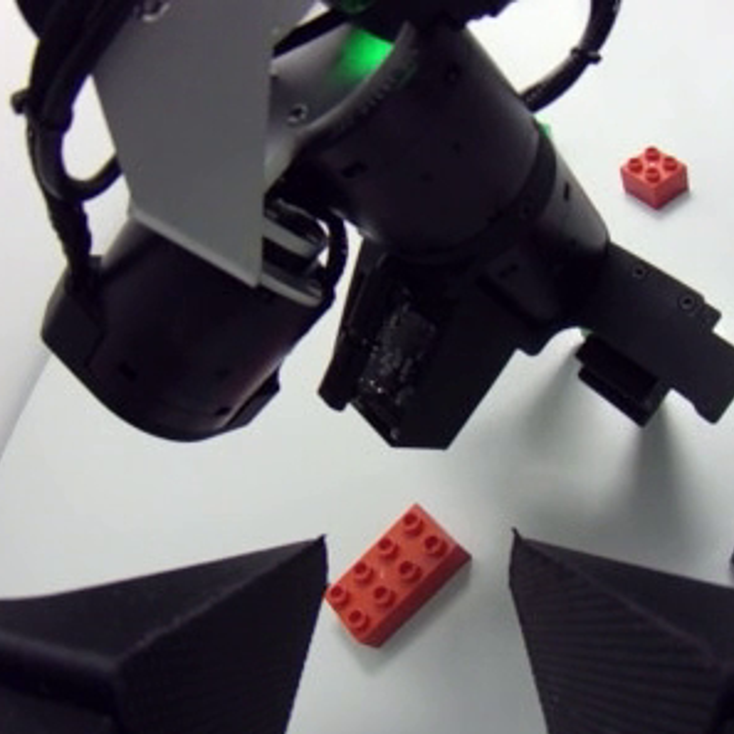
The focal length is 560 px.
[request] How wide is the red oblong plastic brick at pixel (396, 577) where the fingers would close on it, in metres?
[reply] My estimate is 0.036 m.
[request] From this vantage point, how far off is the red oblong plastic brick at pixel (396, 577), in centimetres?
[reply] Depth: 24.1 cm.
